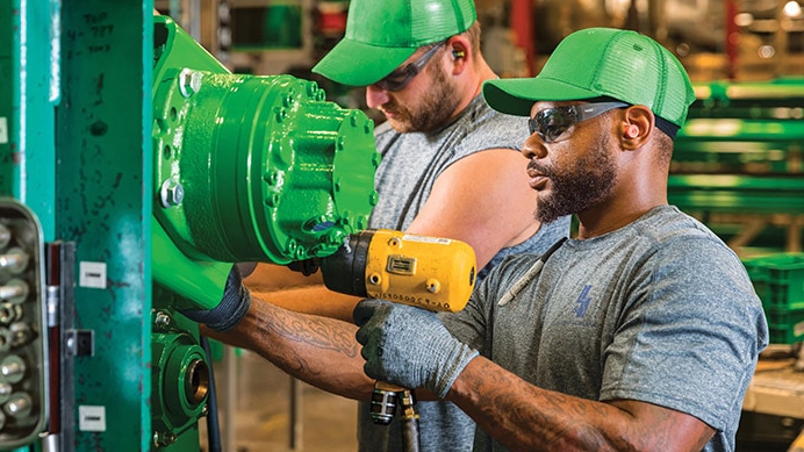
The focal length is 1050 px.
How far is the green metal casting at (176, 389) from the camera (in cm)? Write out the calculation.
Edge pixels: (181, 317), (180, 451)
Physical span ~ 24.5 cm
Apparent span = sqrt((181 - 180)**2 + (451 - 317)**2) = 134 px
Depth = focal length * physical span / apparent span = 1050 * 24.5 / 134 = 192.0 cm
